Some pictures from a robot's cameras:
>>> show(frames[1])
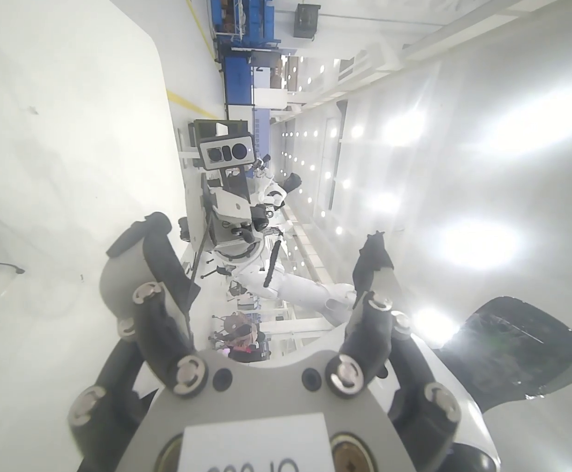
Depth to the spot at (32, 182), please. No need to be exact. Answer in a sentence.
The estimated depth of the spot at (32, 182) from the camera is 207 millimeters.
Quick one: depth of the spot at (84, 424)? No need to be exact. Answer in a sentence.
The camera's distance to the spot at (84, 424) comes out to 56 millimeters.
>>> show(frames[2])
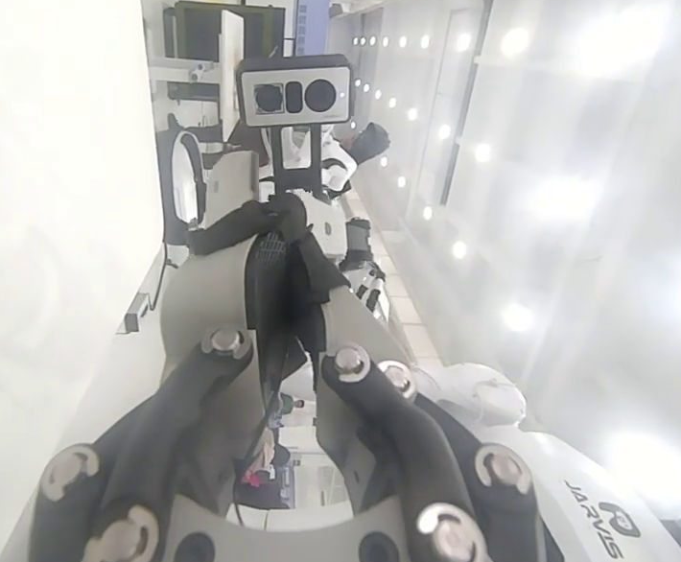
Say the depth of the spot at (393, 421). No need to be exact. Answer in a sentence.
The camera's distance to the spot at (393, 421) comes out to 82 millimeters.
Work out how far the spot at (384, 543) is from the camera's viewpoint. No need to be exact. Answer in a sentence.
From the viewpoint of this photo, the spot at (384, 543) is 67 millimeters away.
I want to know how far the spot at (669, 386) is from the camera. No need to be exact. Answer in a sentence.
The z-distance from the camera to the spot at (669, 386) is 4195 millimeters.
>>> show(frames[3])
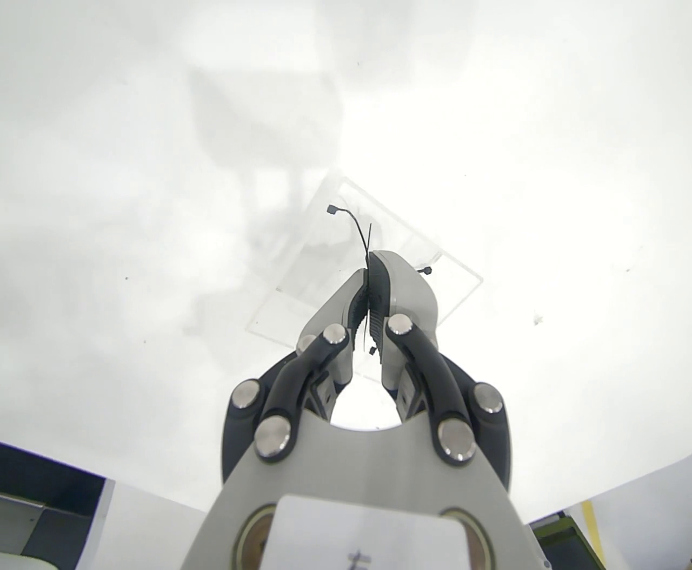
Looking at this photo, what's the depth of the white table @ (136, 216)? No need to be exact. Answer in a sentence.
From the look of it, the white table @ (136, 216) is 134 millimeters from the camera.
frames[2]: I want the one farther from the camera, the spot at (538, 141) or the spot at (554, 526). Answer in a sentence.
Looking at the spot at (538, 141) and the spot at (554, 526), the one further back is the spot at (538, 141).
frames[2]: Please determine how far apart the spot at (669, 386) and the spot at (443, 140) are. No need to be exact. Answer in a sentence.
In the real scene, the spot at (669, 386) and the spot at (443, 140) are separated by 4055 millimeters, point to point.
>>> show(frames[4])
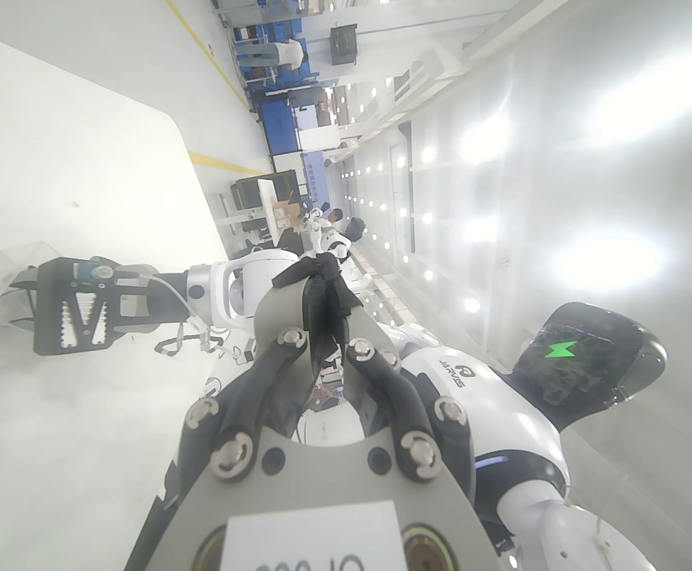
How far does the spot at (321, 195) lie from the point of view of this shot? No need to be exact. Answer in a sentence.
Relative to the camera, the spot at (321, 195) sits at a depth of 6306 millimeters.
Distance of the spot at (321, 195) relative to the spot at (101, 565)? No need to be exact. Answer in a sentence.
The Euclidean distance from the spot at (101, 565) to the spot at (321, 195) measures 6609 millimeters.
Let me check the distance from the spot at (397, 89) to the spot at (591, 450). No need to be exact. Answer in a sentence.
Taking depth into account, the spot at (397, 89) and the spot at (591, 450) are 7134 millimeters apart.
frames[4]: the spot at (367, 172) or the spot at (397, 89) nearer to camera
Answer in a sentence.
Looking at the spot at (367, 172) and the spot at (397, 89), the camera sits closer to the spot at (397, 89).
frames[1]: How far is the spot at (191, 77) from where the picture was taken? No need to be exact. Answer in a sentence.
The camera sees the spot at (191, 77) at a depth of 2878 millimeters.
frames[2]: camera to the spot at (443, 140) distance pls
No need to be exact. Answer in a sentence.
The distance from the camera to the spot at (443, 140) is 6490 millimeters.
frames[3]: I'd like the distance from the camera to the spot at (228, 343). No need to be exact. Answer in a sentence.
The z-distance from the camera to the spot at (228, 343) is 179 millimeters.
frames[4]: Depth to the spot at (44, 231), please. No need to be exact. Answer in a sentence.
The z-distance from the camera to the spot at (44, 231) is 276 millimeters.
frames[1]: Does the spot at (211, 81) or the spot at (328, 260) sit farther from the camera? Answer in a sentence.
Out of the spot at (211, 81) and the spot at (328, 260), the one further from the camera is the spot at (328, 260).
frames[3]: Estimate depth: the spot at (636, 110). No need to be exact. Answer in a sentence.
From where the picture was taken, the spot at (636, 110) is about 146 millimeters away.
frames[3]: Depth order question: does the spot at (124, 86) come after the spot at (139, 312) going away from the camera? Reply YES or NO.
NO
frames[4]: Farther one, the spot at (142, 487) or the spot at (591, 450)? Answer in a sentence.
For the spot at (142, 487) versus the spot at (591, 450), the deeper object is the spot at (591, 450).
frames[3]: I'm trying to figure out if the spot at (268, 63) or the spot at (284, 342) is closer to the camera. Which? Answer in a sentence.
Comparing the spot at (268, 63) with the spot at (284, 342), the nearer to the camera is the spot at (268, 63).
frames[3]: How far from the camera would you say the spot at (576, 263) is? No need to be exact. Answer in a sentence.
Seen from the camera, the spot at (576, 263) lies at a depth of 188 millimeters.
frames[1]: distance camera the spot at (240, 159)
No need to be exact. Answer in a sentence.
The spot at (240, 159) appears at a camera distance of 245 millimeters.
